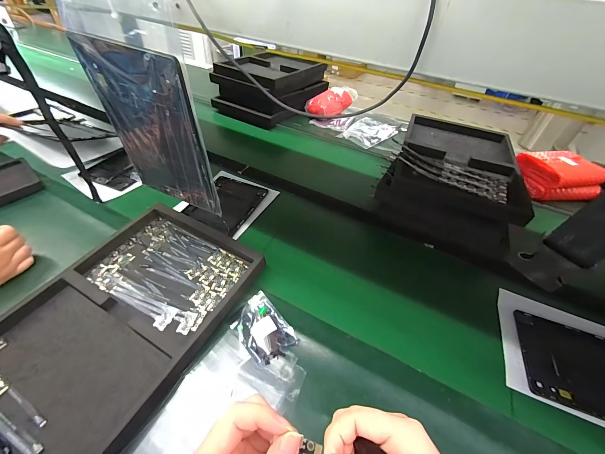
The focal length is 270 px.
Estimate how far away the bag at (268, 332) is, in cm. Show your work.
Opposite edges: (243, 306), (285, 356)
Physical size ≈ 11.3 cm
Apparent size = √((285 − 243)² + (356 − 306)²) = 65 px
Distance from the camera = focal length × physical size / apparent size = 270 × 11.3 / 65 = 46.9 cm
